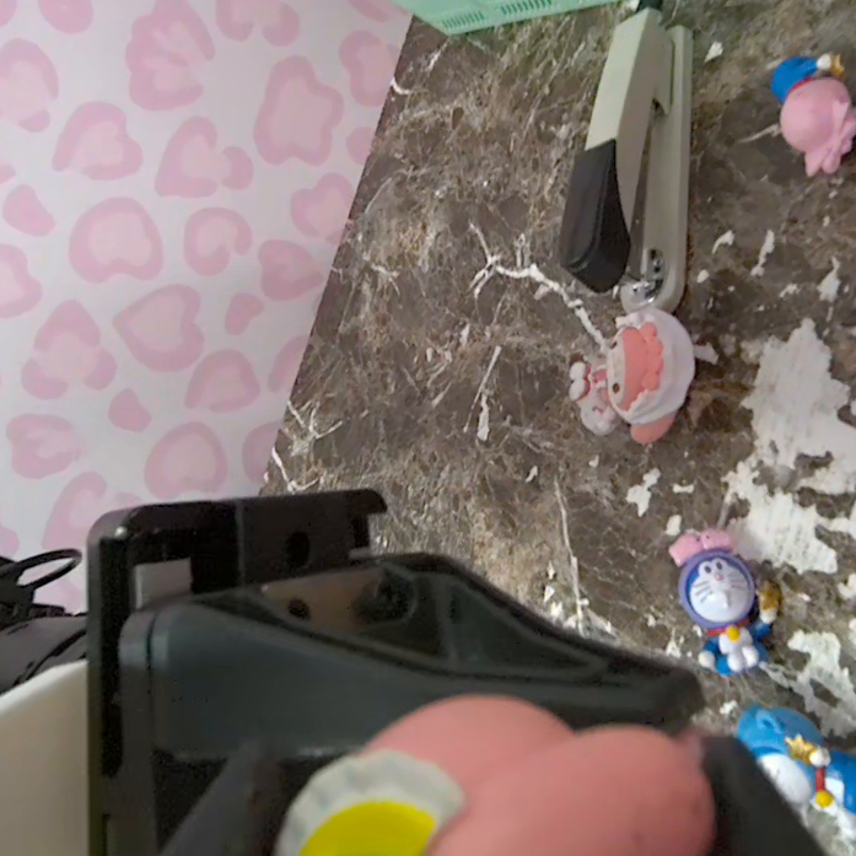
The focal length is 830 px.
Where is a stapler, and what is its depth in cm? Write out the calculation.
Pixel: (636, 165)
Endpoints: (618, 285), (649, 2)
Span in pixels = √((649 - 618)² + (285 - 2)²) = 285 px
Real span ≈ 14.6 cm
Distance = focal length × real span / span in pixels = 830 × 14.6 / 285 = 42.5 cm
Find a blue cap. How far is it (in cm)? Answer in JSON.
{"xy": [798, 73], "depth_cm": 35.7}
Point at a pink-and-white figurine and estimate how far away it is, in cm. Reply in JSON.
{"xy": [642, 373], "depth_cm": 36.5}
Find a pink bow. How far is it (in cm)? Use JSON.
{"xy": [701, 549], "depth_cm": 33.7}
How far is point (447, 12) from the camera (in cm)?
61.5
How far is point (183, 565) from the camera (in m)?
0.152
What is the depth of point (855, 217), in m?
0.344
